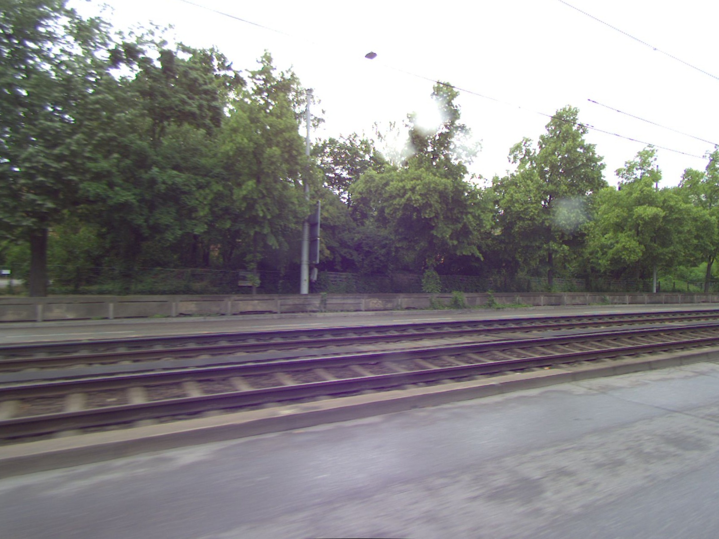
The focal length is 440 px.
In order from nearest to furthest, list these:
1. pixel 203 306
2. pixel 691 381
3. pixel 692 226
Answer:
1. pixel 691 381
2. pixel 203 306
3. pixel 692 226

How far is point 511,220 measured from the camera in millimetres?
30555

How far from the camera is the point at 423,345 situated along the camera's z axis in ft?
27.3

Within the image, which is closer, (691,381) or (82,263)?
(691,381)

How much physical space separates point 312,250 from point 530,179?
16.5m

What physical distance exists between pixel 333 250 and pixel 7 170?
52.3 feet

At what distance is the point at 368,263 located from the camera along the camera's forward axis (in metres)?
27.9

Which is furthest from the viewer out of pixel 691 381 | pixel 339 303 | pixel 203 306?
pixel 339 303

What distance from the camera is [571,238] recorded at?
1148 inches

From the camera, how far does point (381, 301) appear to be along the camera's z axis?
2201cm

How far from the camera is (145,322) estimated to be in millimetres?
14809

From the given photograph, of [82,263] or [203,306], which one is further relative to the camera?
[82,263]

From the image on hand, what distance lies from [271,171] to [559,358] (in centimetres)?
1542

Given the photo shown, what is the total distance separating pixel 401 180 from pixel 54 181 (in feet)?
49.8

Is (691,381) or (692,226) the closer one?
(691,381)

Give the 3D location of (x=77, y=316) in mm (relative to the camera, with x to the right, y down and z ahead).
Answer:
(-9824, 1581, 15503)

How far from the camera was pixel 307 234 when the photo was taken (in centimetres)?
2191

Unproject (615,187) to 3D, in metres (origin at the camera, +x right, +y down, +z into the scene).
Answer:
(24.84, -7.70, 42.79)

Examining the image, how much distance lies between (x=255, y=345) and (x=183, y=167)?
12183 mm

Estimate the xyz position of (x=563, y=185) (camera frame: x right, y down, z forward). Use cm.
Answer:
(1310, -517, 2837)

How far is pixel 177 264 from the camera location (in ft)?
90.4

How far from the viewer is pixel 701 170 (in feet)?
133

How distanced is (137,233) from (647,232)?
36191mm
